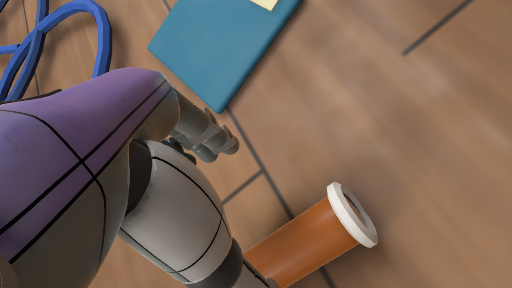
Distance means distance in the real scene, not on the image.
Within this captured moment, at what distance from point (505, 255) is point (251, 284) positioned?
153 millimetres

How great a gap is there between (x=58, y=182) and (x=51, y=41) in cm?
62.7

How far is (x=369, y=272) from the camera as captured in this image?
0.213 metres

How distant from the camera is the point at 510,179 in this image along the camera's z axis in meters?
0.186

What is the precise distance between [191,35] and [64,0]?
0.379 metres

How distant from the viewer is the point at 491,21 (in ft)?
0.692

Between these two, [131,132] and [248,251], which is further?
[248,251]

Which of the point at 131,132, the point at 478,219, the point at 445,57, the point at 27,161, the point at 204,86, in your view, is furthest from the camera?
the point at 204,86

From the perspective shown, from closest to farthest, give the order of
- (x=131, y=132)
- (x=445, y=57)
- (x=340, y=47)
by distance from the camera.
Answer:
(x=131, y=132) → (x=445, y=57) → (x=340, y=47)

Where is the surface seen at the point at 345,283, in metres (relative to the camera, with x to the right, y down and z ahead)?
(0.061, 0.095, 0.220)

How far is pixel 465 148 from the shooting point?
0.202 m

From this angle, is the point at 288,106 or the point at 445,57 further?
the point at 288,106

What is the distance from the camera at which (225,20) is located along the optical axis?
0.331 m

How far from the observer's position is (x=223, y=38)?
32.6 cm

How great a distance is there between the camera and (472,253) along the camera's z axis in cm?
18.7

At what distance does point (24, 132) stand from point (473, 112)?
0.762 feet

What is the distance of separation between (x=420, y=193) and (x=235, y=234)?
14.8 cm

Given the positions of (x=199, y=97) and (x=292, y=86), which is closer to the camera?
(x=292, y=86)

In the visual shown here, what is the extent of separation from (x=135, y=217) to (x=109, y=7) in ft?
1.629

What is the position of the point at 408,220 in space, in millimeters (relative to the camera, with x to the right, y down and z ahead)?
(99, 50, 209)

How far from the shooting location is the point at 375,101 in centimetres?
23.9

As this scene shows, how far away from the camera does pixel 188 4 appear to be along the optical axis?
370 millimetres

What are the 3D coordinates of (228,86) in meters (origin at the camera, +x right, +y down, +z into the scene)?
(-0.026, -0.055, 0.307)
